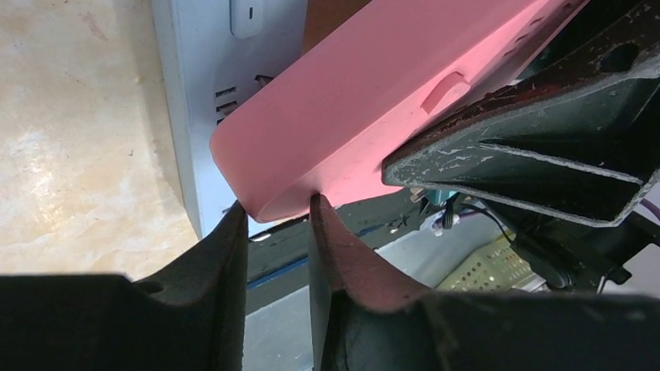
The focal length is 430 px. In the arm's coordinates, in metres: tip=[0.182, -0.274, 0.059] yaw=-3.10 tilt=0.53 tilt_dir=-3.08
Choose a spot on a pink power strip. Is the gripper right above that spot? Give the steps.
Pink power strip: pixel (449, 34)
Spot straight below the gripper: (279, 204)
Gap right in the image ≈ 0.042 m
Gap up in the image ≈ 0.063 m
Image right, in the arm's axes = (cos(yaw), sin(yaw)) = (cos(-3.10), sin(-3.10)) = (-0.999, -0.042)
Image up, in the arm's axes = (-sin(yaw), cos(yaw)) = (0.042, -0.999)
Move = gap right × image right + gap up × image up = 0.042 × (-0.999, -0.042) + 0.063 × (0.042, -0.999) = (-0.039, -0.065) m
New position = tip + move = (0.182, -0.274) + (-0.039, -0.065) = (0.143, -0.339) m
Distance to move = √((-0.039)² + (-0.065)²) = 0.076 m
Lined up (within 0.02 m)? 0.076 ≥ 0.02, so no
